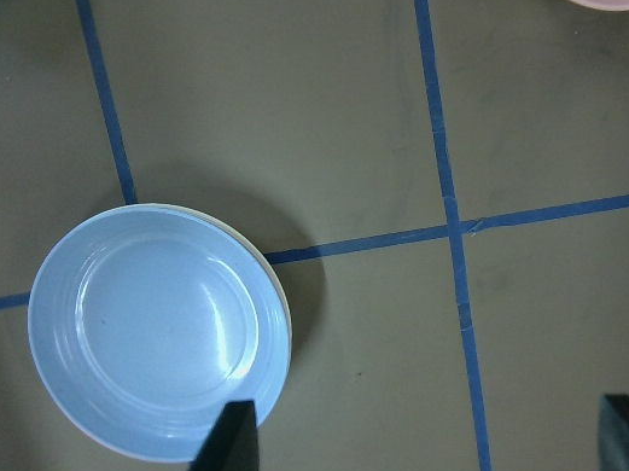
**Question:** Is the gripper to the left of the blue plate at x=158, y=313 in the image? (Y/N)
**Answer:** N

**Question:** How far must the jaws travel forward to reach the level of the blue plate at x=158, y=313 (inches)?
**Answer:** 11.2 in

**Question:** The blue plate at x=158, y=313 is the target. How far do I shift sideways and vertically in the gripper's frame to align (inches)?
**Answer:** left by 7.6 in; down by 2.3 in

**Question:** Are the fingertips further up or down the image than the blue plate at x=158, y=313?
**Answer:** down

